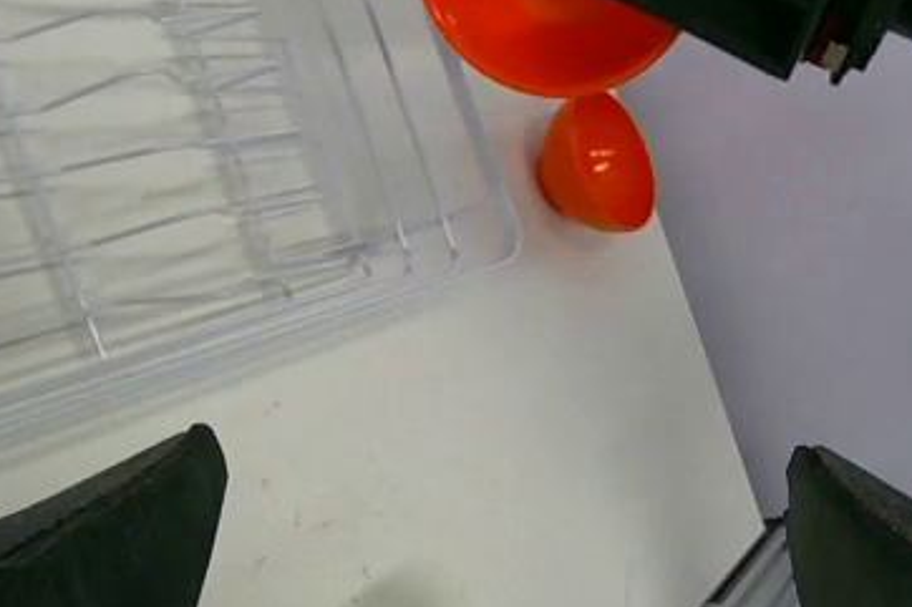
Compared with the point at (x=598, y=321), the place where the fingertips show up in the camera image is lower.
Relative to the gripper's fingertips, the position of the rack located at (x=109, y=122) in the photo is higher.
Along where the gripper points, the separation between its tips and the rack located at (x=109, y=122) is 29 centimeters.
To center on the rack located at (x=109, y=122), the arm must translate left.
